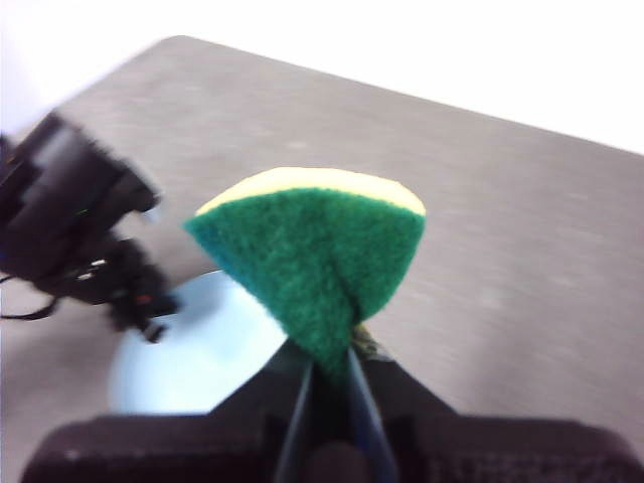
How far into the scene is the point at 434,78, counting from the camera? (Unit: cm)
Around 71.9 centimetres.
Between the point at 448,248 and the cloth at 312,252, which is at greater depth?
The point at 448,248.
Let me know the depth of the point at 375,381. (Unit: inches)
Around 3.6 inches.
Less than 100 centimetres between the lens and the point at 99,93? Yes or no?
Yes.
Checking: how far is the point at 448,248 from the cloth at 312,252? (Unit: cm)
Around 47.0 centimetres.
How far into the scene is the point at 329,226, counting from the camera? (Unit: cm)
Around 10.4 centimetres.
